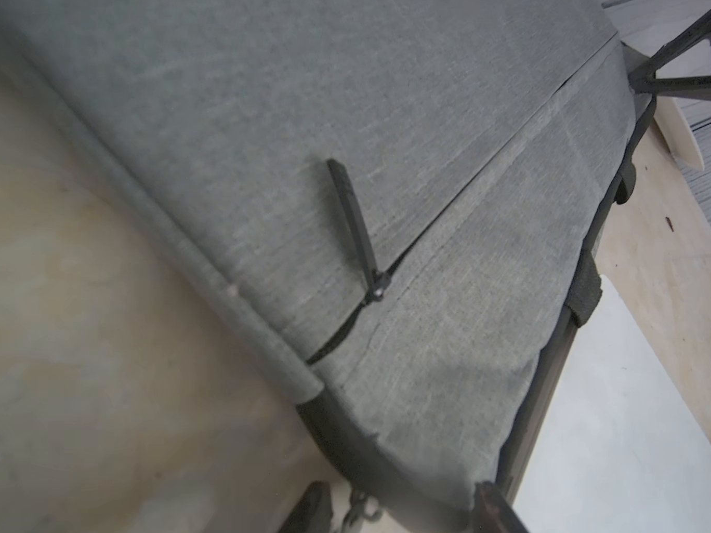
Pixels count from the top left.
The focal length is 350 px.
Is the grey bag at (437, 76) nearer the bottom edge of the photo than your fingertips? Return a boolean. false
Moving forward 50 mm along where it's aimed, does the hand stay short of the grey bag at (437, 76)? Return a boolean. true
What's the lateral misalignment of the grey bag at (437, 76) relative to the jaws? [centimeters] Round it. 2 cm right
